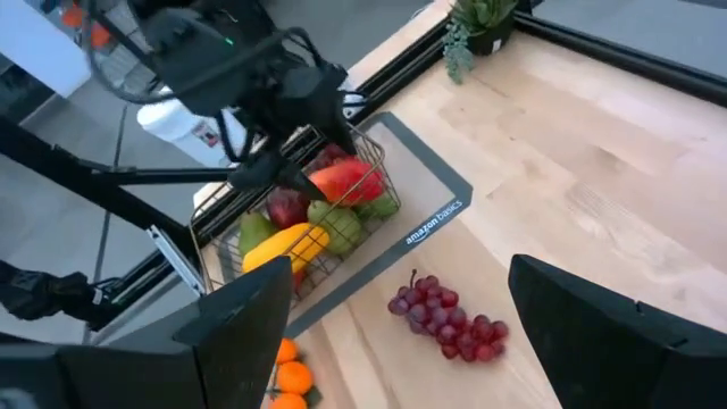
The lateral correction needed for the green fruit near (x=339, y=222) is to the left.
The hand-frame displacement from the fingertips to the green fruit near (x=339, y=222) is 4.7 cm to the left, 14.0 cm down and 36.6 cm forward.
